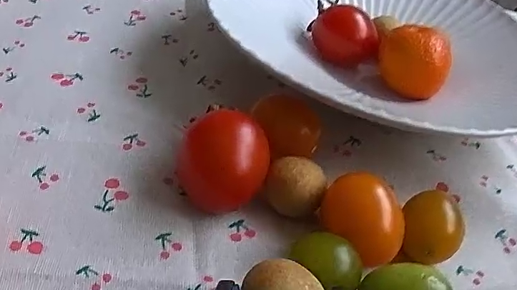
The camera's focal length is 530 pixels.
If you index the photo as a matrix with rows counted from the top, does the orange citrus at (413, 61) sit in an earlier row than the orange oval tomato at (362, 218)?
yes
If every pixel's x is replaced by image width minus x, does the large red tomato at (224, 159) then sit to the left or right of the amber tomato at (433, 226)?
right
From the camera's view, which of the two is not the leftmost: the large red tomato at (224, 159) or the smaller round green tomato at (326, 259)?
the smaller round green tomato
If the darker orange tomato at (288, 126) were stacked directly on top of the orange citrus at (413, 61), which way would the darker orange tomato at (288, 126) have to shift sideways in the image: right or left?
right
If a strip of tape covers one side edge of the picture far enough to hide the smaller round green tomato at (326, 259) but not the amber tomato at (433, 226), which edge is it on: left or right?
left
Suppose a toy car drives from the white ribbed ceramic plate at (498, 108) straight to the photo's right side. Does it have to cross the middle of the photo?
no
